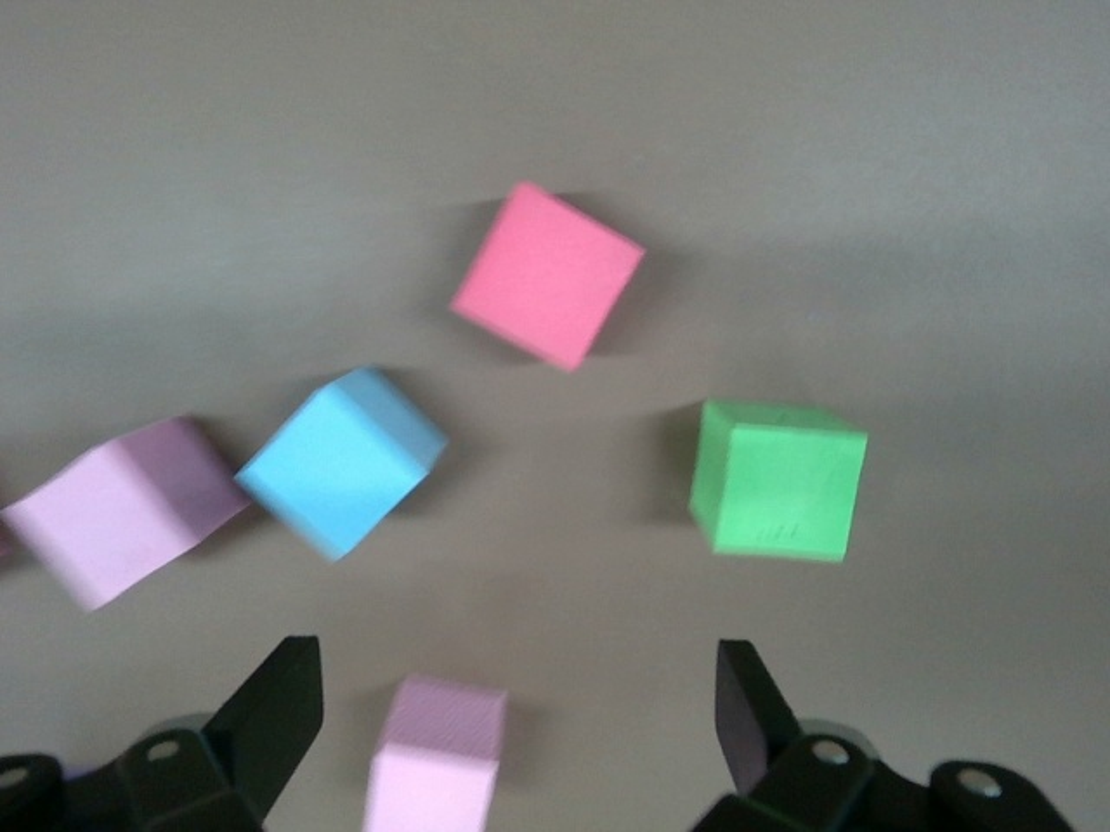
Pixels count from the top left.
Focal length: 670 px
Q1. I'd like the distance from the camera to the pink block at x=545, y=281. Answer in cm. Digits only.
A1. 28

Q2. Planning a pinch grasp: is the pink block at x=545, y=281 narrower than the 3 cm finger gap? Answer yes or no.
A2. no

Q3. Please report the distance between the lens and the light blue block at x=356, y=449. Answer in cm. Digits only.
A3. 30

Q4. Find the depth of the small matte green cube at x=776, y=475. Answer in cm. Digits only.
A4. 30

